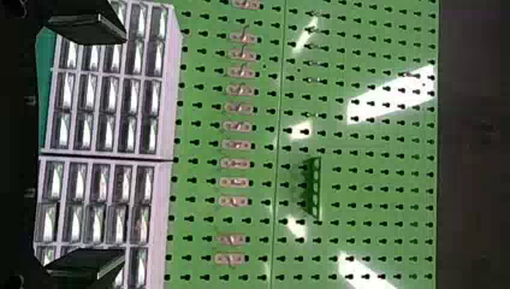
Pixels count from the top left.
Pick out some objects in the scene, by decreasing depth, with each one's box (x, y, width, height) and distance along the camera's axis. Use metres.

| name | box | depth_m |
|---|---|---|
| green pegboard | [272, 0, 166, 289] | 0.757 |
| green slotted tool holder | [164, 0, 275, 289] | 0.739 |
| green pegboard | [167, 0, 118, 288] | 0.687 |

